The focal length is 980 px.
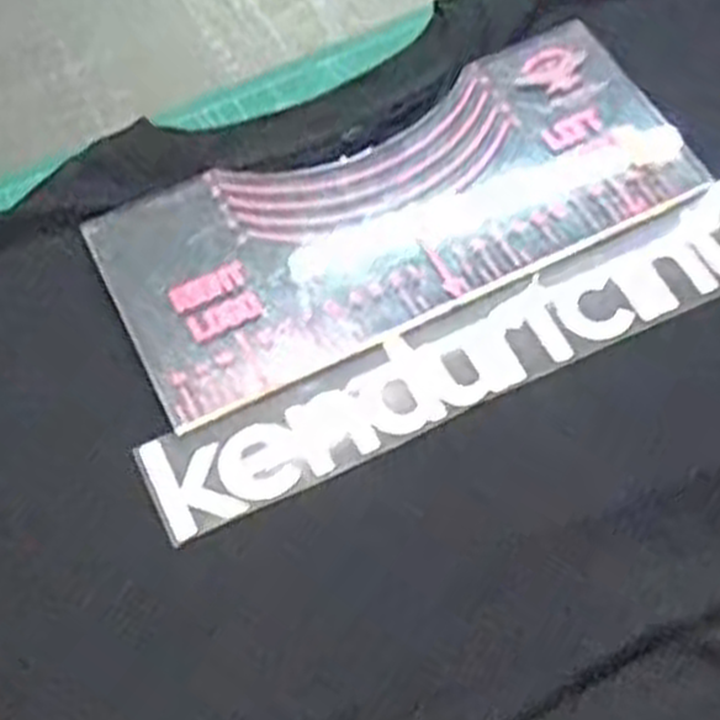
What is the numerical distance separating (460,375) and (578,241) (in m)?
0.08

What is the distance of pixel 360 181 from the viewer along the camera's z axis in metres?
0.45

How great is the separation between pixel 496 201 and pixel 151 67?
0.20 m

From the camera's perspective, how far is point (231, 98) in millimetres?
491

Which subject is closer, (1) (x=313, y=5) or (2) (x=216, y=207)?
(2) (x=216, y=207)

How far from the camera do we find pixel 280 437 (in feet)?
1.27

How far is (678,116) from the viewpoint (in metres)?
0.45

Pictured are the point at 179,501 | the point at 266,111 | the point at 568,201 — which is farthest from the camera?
the point at 266,111

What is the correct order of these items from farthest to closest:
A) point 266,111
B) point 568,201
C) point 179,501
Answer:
point 266,111, point 568,201, point 179,501

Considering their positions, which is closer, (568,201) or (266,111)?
(568,201)

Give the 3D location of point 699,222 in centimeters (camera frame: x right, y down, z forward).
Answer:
(14.8, -6.0, 42.4)

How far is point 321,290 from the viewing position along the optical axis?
0.42 meters

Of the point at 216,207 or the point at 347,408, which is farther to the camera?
the point at 216,207

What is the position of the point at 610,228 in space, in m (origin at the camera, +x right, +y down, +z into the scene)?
(0.109, -0.057, 0.426)

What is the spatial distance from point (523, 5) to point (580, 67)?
0.05m

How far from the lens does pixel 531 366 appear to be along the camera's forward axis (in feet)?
1.30

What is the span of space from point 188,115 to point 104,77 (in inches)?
2.11

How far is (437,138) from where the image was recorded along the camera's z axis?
18.19 inches

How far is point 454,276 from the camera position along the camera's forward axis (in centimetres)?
42.0

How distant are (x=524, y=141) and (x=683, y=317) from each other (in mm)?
113

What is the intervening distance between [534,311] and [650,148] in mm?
101

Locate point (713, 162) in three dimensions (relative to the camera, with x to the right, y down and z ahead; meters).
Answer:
(0.161, -0.090, 0.445)

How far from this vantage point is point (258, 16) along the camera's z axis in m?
0.53
